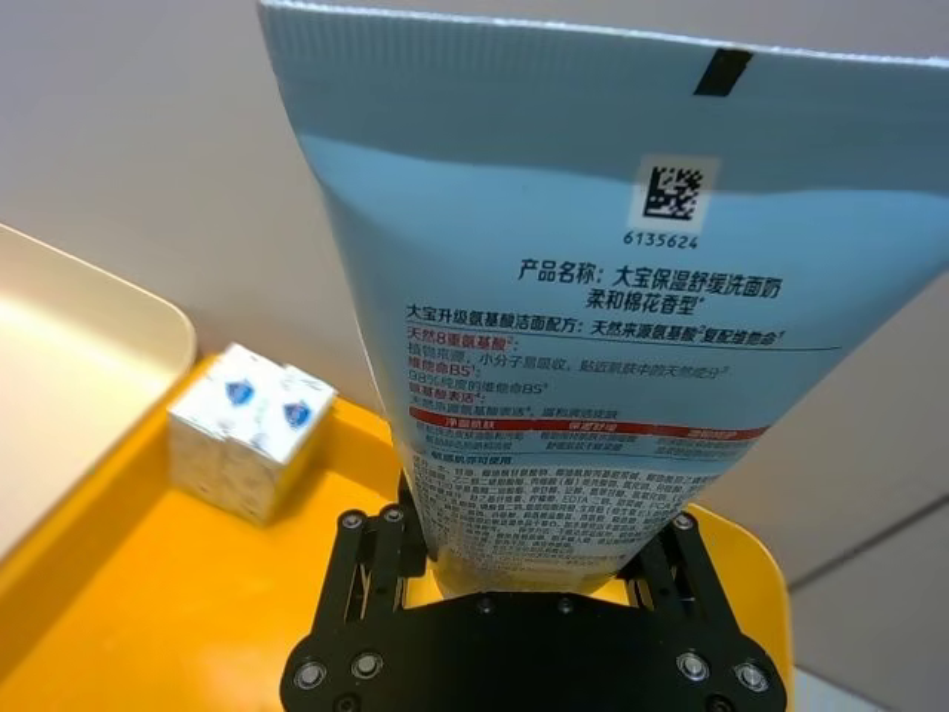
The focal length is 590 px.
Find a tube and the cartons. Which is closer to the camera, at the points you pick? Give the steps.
Tube: pixel (593, 356), depth ≈ 7.1 cm
Cartons: pixel (245, 424), depth ≈ 32.4 cm
Depths: 7.1 < 32.4
Closer to the camera: tube
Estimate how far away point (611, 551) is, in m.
0.12
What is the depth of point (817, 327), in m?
0.07
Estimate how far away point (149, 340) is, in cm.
42.6
